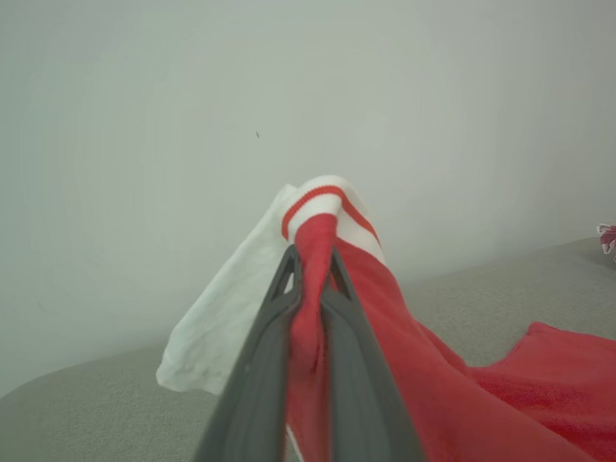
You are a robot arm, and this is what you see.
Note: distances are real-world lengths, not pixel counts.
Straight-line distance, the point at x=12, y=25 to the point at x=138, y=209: 286 millimetres.
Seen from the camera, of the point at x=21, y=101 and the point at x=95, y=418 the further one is the point at x=21, y=101.
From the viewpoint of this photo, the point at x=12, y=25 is 396 millimetres away.
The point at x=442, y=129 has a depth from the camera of 586 millimetres.
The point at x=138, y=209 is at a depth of 499 millimetres.
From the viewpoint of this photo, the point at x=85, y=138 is 454 millimetres away.
